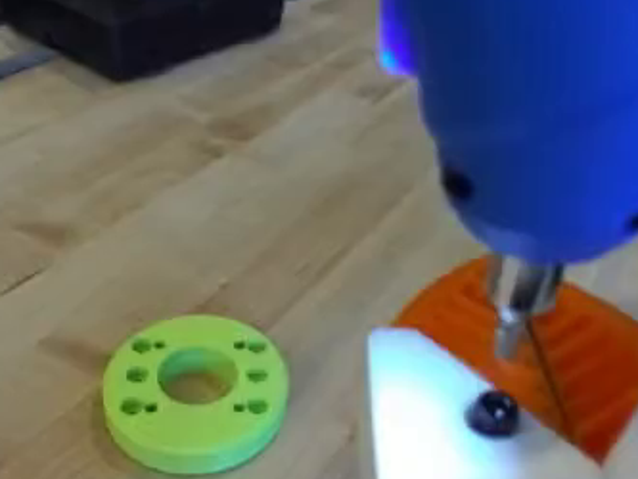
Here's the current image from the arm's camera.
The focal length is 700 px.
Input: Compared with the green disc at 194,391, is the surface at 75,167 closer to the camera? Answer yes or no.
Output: no
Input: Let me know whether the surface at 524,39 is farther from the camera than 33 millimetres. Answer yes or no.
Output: yes
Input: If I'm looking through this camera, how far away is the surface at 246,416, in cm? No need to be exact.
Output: 33 centimetres
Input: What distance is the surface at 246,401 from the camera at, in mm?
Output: 333 millimetres
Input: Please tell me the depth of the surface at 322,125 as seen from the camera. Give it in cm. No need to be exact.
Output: 60 centimetres
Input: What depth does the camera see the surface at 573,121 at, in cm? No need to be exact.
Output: 8 centimetres
